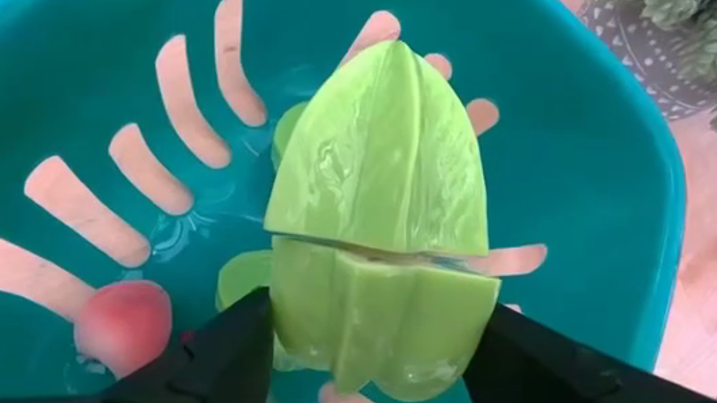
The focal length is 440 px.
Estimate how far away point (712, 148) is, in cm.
29.5
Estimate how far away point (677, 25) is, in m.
0.19
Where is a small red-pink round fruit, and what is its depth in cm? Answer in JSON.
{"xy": [125, 325], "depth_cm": 14.0}
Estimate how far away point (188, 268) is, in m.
0.17
